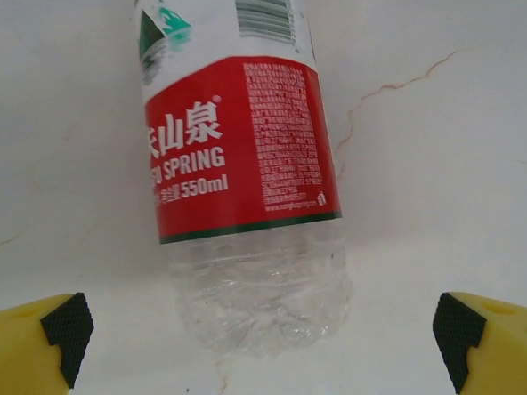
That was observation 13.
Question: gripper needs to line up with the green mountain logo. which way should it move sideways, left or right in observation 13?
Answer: left

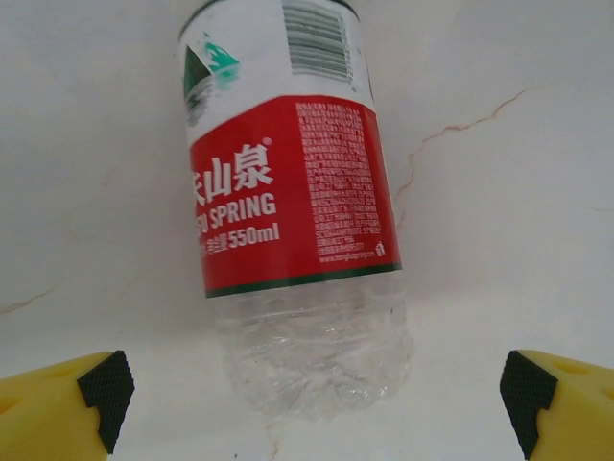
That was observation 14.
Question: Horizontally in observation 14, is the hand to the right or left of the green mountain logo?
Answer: right

